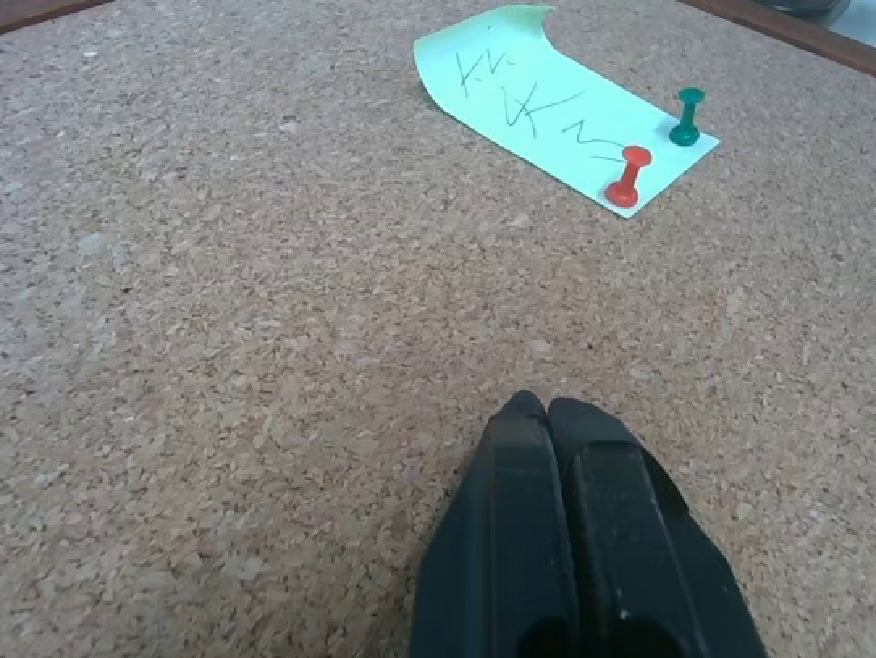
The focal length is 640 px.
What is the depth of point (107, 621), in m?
0.081
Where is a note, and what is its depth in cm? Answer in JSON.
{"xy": [492, 70], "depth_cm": 18.1}
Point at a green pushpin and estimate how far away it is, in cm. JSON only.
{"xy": [682, 134], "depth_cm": 16.9}
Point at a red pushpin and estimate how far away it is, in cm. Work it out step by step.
Pixel: (621, 193)
Endpoints: (617, 205), (643, 148)
Size in the image = sqrt((643 - 617)**2 + (205 - 148)**2) = 63 px
Physical size ~ 1.4 cm
Depth = focal length * physical size / size in the image = 640 * 1.4 / 63 = 14.2 cm
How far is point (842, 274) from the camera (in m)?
0.146
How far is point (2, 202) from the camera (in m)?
0.124
